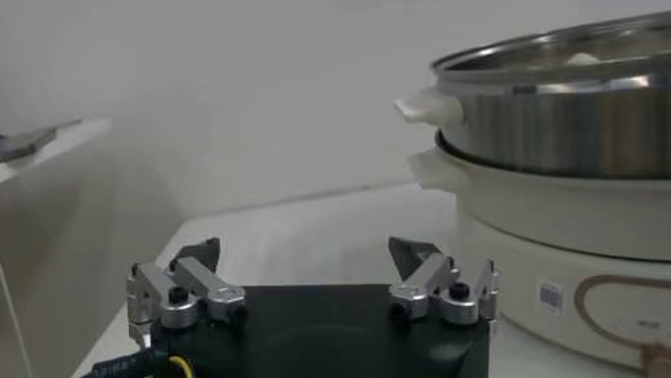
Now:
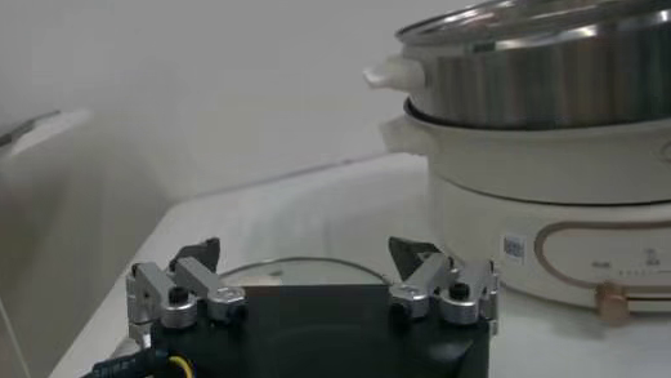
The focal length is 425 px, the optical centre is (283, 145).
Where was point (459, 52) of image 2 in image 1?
[499, 92]
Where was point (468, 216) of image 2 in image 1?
[501, 258]
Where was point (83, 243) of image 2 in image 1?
[92, 253]
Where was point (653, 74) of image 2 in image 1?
out of view
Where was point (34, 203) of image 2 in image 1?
[46, 209]
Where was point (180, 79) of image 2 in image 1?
[202, 94]
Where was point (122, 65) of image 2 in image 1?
[145, 77]
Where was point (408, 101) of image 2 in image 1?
[440, 134]
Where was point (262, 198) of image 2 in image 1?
[277, 219]
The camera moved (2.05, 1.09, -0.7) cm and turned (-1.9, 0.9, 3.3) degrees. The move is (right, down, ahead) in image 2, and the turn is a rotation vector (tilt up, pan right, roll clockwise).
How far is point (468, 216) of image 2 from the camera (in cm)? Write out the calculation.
In image 1: (501, 258)
Lens distortion: small
Without the rotation = (501, 258) rotated by (1.9, -0.9, -3.3) degrees = (497, 230)
Shift in x = 497 - 468 = 29 px
Pixels from centre = 497 - 283 = 214 px
Depth = (focal length · move right - pixels from centre · move ahead) / shift = (425 · 2.05 - 214 · (-0.7)) / 29 = (871.25 - (-149.8)) / 29 = 1021.05 / 29 = 35.2 cm
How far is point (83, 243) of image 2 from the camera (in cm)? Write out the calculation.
In image 1: (92, 253)
Lens distortion: small
Without the rotation = (92, 253) rotated by (1.9, -0.9, -3.3) degrees = (92, 250)
Shift in x = 92 - 83 = 9 px, too small to triangulate
Estimated depth ≈ 81.5 cm
